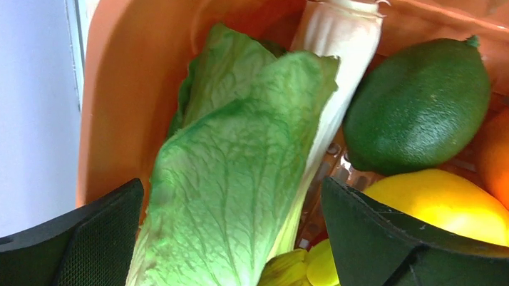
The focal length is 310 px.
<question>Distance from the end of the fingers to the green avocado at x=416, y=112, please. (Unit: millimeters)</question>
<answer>I'd put it at 100 mm.</answer>
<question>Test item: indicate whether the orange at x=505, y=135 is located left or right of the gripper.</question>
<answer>Right.</answer>
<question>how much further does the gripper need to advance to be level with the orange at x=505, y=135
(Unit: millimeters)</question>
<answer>Roughly 24 mm ahead of the tips.</answer>
